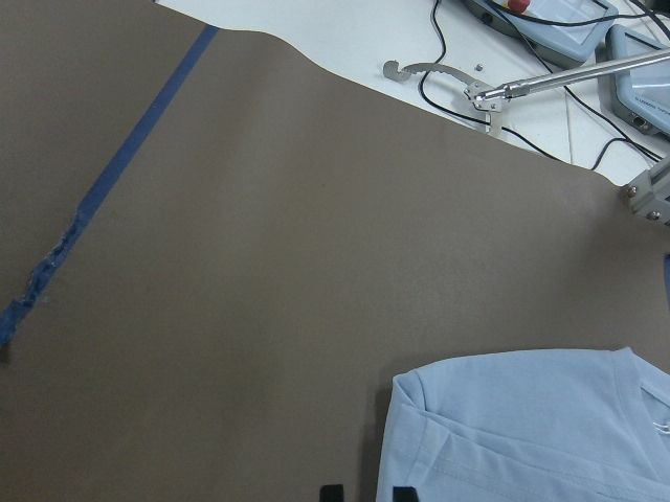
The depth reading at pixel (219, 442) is 0.229 metres.
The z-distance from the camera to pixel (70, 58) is 0.323 metres.
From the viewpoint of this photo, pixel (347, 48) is 0.594 metres away.
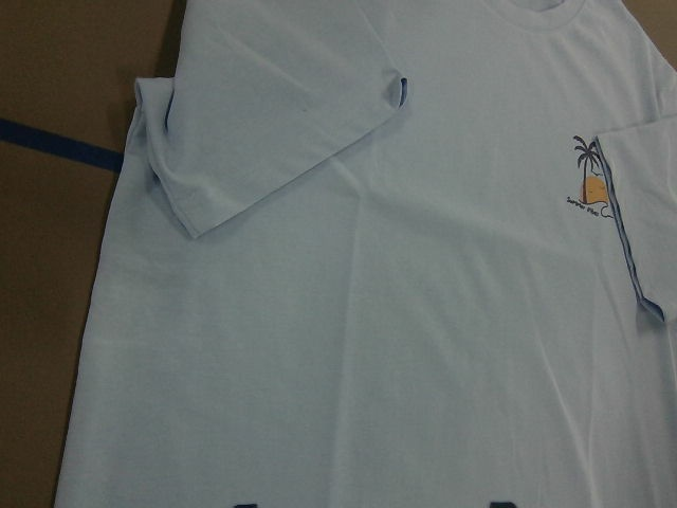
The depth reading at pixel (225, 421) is 0.257 metres.
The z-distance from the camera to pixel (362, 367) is 0.299 metres.
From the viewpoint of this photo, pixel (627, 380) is 0.423 metres away.
